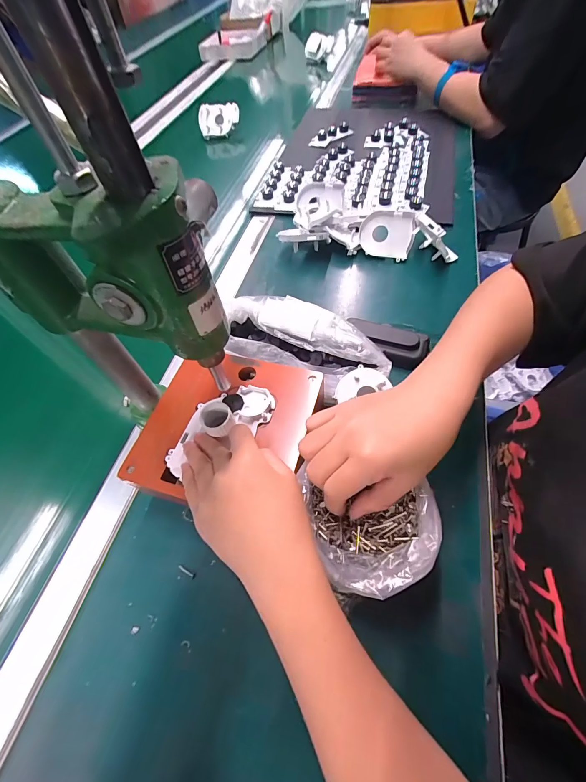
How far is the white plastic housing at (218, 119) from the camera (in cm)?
80.9
